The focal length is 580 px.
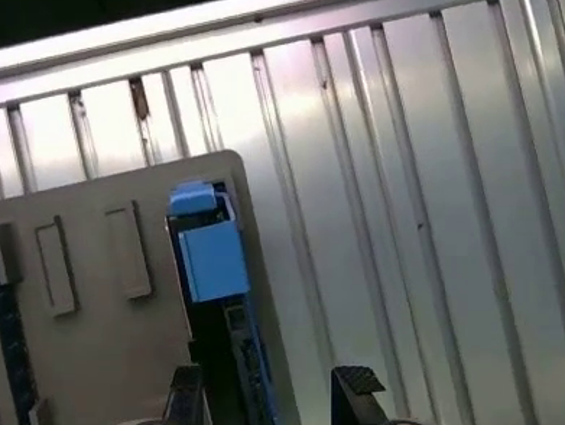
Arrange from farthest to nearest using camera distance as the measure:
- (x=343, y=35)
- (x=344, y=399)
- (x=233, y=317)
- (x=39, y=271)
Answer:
(x=343, y=35), (x=39, y=271), (x=233, y=317), (x=344, y=399)

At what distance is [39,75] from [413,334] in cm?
29.2

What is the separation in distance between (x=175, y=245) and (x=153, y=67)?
188 millimetres

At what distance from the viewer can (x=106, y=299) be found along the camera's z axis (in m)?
0.349

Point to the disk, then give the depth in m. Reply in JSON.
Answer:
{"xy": [220, 315], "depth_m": 0.211}

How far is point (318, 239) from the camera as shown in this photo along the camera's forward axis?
0.373m

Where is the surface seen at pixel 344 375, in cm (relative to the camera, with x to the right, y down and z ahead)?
(1.6, 4.3, 15.6)

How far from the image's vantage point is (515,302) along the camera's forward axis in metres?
0.389

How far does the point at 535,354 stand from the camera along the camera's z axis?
0.392 m

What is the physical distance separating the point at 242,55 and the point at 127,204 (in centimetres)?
11.9

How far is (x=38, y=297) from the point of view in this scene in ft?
1.131

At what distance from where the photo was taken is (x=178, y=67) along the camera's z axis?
1.178ft

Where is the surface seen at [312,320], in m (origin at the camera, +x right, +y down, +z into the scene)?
(0.019, 0.068, 0.375)

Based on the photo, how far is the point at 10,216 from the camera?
0.340 m

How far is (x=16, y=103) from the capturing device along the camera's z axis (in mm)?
348

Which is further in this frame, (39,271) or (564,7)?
(564,7)

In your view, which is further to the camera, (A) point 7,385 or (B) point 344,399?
(A) point 7,385

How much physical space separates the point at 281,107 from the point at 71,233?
15.3cm
